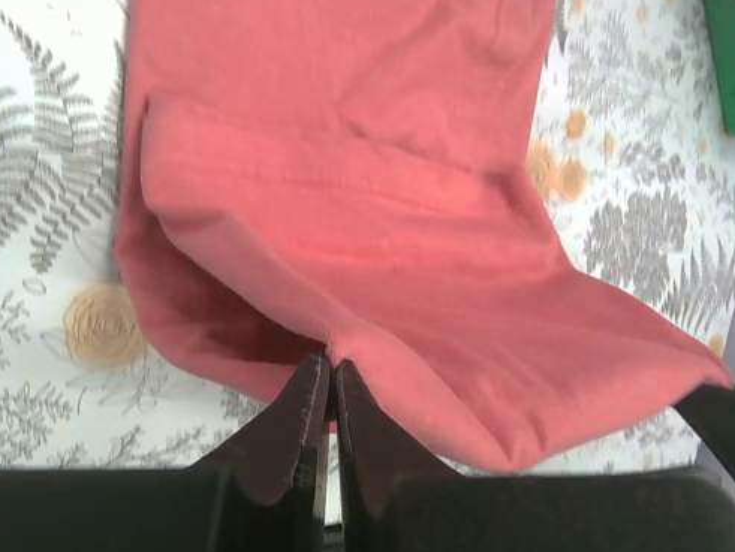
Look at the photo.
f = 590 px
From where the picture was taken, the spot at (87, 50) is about 232 mm away.
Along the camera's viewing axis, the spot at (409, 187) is 314 mm out.
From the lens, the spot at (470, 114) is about 343 mm away.
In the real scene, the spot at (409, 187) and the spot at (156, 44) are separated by 140 mm, point to point.
